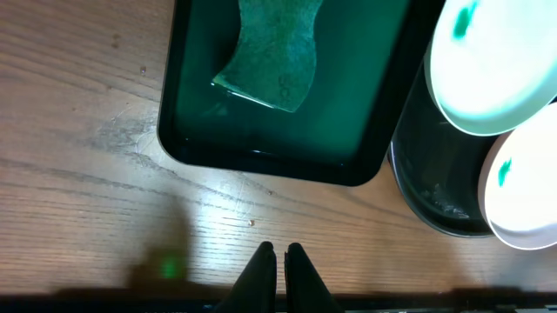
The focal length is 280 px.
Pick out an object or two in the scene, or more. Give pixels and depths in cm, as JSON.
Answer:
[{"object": "green tray", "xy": [262, 156], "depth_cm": 25.7}]

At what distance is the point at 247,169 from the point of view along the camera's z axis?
0.227 m

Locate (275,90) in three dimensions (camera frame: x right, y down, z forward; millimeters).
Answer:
(-4, -50, 212)

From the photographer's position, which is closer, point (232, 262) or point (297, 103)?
point (297, 103)

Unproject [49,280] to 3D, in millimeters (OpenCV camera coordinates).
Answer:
(-214, 114, 258)

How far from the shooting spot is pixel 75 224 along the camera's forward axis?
24.5cm

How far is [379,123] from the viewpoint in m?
0.261

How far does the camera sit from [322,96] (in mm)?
255

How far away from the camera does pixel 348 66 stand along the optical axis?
25.0cm

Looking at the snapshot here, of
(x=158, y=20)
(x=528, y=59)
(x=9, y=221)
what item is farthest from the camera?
(x=528, y=59)

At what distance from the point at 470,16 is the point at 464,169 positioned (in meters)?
0.170

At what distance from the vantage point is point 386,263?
36.4cm

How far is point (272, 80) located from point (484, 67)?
0.223m

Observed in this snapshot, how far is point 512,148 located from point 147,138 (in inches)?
15.26

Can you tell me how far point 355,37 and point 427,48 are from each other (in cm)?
6.2

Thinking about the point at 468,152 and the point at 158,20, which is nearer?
the point at 158,20

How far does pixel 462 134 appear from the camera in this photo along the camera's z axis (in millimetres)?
312

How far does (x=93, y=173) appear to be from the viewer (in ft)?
0.766
